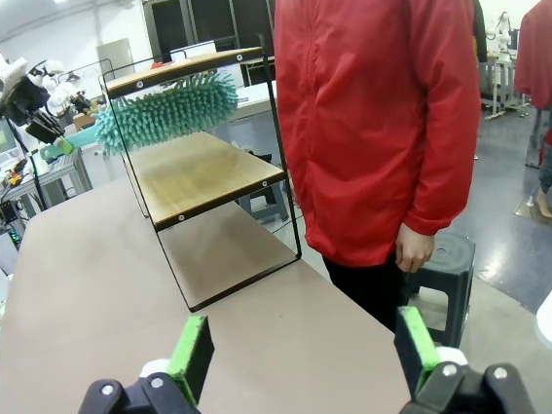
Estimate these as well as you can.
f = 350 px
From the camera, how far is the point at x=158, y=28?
604.2 centimeters.

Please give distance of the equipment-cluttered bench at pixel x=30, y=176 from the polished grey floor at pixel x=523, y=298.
301.4 centimeters.

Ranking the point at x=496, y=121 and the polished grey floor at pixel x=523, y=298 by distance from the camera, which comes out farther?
The point at x=496, y=121.

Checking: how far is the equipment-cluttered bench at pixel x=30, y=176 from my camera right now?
203.5 centimeters.

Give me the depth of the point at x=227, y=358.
42.6 centimeters.

